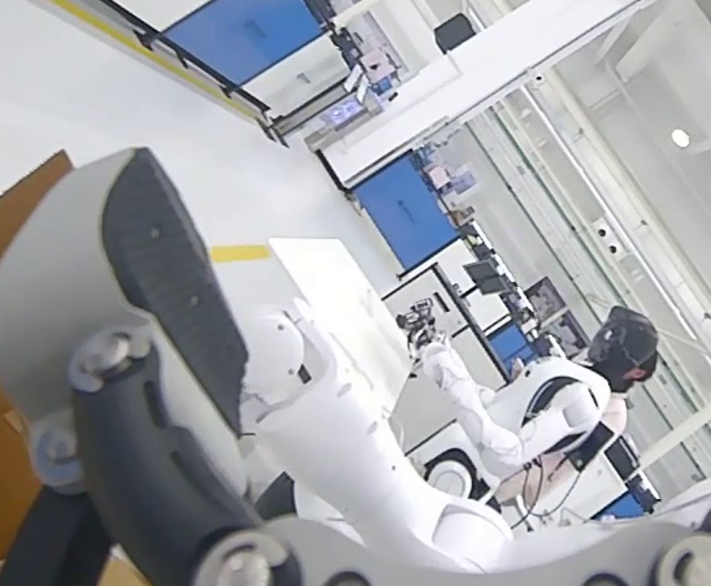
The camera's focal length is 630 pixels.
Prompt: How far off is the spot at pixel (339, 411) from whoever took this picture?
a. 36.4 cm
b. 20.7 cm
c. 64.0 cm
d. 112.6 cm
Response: c

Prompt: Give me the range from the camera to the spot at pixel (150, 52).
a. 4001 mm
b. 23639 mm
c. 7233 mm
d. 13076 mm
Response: a

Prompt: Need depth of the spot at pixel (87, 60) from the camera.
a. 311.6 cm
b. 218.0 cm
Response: a

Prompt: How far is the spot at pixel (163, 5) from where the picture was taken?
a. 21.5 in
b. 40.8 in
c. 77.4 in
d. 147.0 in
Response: d

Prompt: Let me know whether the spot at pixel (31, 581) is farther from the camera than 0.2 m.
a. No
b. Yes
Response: a

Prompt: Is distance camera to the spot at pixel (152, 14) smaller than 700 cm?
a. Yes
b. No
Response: a

